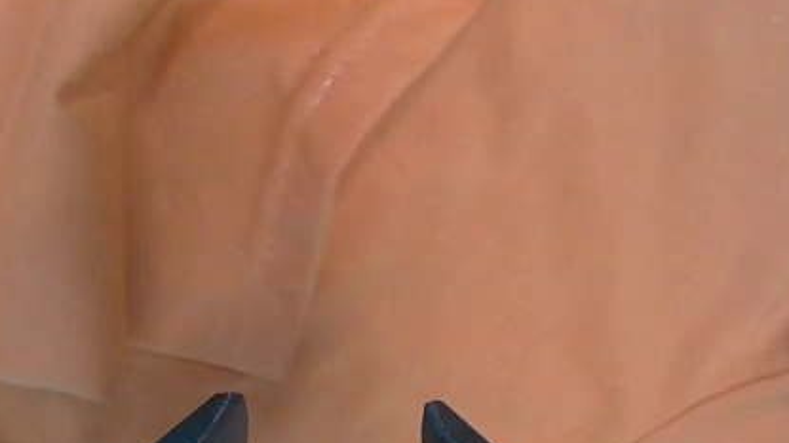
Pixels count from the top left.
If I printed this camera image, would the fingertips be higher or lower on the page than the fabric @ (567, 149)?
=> lower
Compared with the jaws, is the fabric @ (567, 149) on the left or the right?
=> right
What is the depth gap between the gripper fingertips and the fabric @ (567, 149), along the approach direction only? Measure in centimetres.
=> 6.0
